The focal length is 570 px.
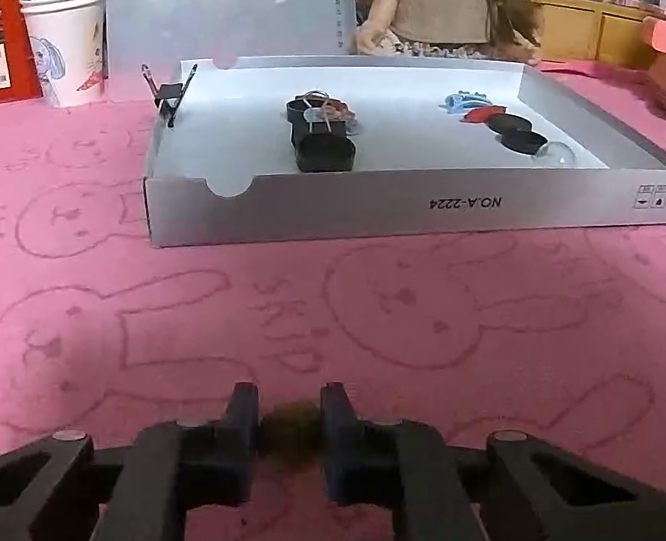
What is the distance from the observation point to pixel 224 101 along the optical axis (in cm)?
41.7

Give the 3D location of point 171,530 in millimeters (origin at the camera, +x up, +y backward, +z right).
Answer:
(-34, -65, -20)

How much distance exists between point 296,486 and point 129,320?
9.8 centimetres

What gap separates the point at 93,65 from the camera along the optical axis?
43.0cm

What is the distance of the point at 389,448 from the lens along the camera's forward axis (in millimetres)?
99

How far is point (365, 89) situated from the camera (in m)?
0.442

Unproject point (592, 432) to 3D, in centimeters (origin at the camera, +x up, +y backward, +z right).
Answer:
(-5.5, -17.4, 8.9)

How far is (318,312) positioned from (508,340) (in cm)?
7.5

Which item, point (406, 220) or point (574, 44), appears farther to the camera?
point (574, 44)

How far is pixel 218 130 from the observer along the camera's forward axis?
361 mm

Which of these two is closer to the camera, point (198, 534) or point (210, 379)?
point (198, 534)

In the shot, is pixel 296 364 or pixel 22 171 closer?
pixel 296 364

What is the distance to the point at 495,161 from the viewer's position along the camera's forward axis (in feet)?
1.161

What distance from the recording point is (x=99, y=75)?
443 mm

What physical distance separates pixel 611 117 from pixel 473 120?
106 mm

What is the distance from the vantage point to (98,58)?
435 millimetres

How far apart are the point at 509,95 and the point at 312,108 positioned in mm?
204

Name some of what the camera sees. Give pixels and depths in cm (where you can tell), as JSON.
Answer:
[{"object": "white tray", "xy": [409, 220], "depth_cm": 26.3}, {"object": "brown nut", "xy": [290, 441]}]
